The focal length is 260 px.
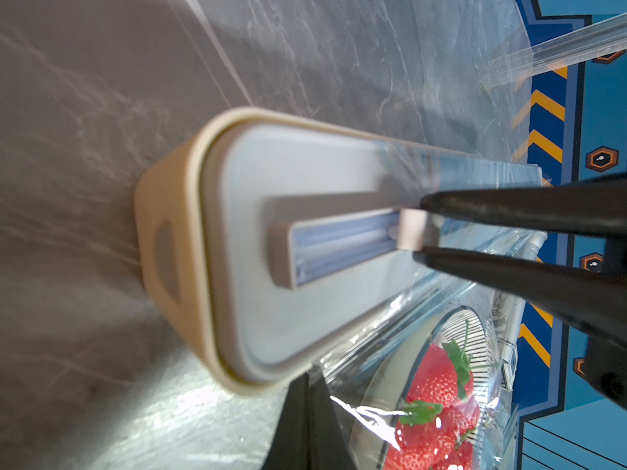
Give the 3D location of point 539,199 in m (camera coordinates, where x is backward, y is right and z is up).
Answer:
(-0.065, 0.055, 0.008)

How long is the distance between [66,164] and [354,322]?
94mm

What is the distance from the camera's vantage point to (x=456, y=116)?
0.892 feet

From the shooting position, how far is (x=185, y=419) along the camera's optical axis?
0.10 metres

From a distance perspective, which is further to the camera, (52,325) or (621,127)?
(621,127)

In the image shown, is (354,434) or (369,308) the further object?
(354,434)

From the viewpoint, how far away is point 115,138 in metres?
0.08

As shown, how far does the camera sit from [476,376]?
21.2 centimetres

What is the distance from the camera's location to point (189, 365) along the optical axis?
101 millimetres

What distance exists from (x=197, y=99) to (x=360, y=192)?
71 millimetres

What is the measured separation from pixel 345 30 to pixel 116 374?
0.609ft

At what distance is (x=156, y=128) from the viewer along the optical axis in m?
0.09

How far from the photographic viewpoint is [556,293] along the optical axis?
6.4cm

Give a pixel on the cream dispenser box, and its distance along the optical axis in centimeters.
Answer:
(267, 170), 5.5 centimeters

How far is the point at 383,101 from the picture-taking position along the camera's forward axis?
0.18 metres

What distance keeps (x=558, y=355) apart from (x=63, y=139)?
81.3cm

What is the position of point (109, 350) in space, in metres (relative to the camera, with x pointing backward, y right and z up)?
(-0.083, -0.065, -0.034)

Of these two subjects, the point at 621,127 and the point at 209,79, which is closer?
the point at 209,79
